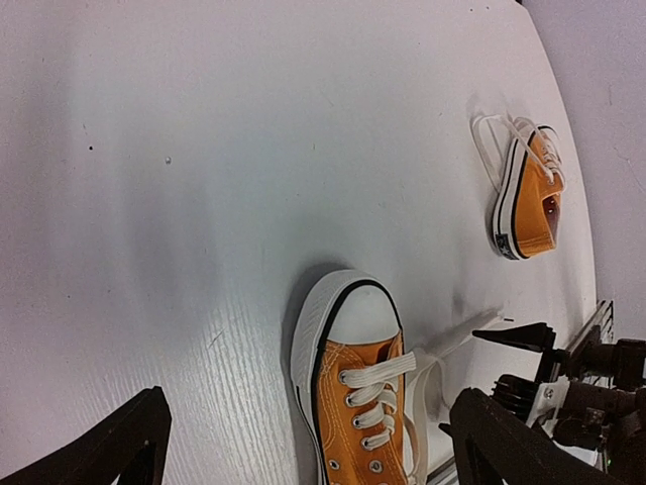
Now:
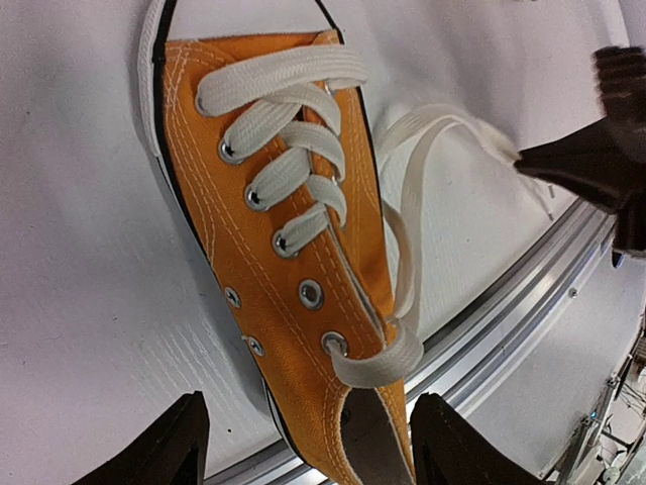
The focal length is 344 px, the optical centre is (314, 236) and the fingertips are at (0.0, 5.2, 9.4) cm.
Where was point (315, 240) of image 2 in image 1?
[383, 445]
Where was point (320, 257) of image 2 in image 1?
[384, 451]
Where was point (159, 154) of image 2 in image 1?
[307, 390]
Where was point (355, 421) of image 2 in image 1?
out of view
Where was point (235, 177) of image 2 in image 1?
[349, 412]
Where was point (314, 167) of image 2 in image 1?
[385, 410]
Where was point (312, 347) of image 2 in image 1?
out of view
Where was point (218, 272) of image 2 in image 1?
[328, 452]
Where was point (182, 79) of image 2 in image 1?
[334, 363]
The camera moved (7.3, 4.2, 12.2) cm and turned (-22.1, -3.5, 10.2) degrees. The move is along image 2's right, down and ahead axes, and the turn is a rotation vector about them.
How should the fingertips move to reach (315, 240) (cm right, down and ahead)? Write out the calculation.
Same point in image 1: (383, 445)
Lens distortion: too large to triangulate
Estimated depth ≈ 10.2 cm
Right of the camera = (x − centre x) × depth / focal length = (315 − 314) × 10.2 / 344 = 0.0 cm
Down from the camera = (y − centre y) × depth / focal length = (240 − 236) × 10.2 / 344 = 0.1 cm
From the fingertips = (right, down, depth) − fingertips = (0.0, 0.1, 10.2) − (0.0, 5.2, 9.4) = (0.0, -5.1, 0.8) cm
Would closing now pinch that exact spot? no
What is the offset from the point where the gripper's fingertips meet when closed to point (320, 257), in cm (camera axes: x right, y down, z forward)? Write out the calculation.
Same point in image 1: (384, 451)
Lens distortion: too large to triangulate
Estimated depth ≈ 10.2 cm
Right of the camera = (x − centre x) × depth / focal length = (320 − 314) × 10.2 / 344 = 0.2 cm
Down from the camera = (y − centre y) × depth / focal length = (257 − 236) × 10.2 / 344 = 0.6 cm
From the fingertips = (right, down, depth) − fingertips = (0.2, 0.6, 10.2) − (0.0, 5.2, 9.4) = (0.2, -4.6, 0.8) cm
Would closing now pinch that exact spot? no
